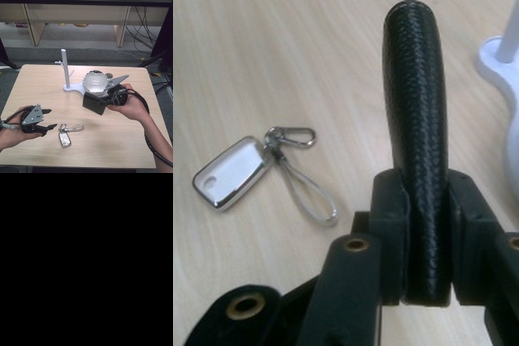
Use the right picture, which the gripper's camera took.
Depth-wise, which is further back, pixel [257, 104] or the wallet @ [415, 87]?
Pixel [257, 104] is deeper.
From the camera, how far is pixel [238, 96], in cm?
34.2 centimeters.
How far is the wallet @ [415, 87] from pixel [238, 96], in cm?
Around 28.3 centimeters.
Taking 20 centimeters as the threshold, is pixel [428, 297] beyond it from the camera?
no
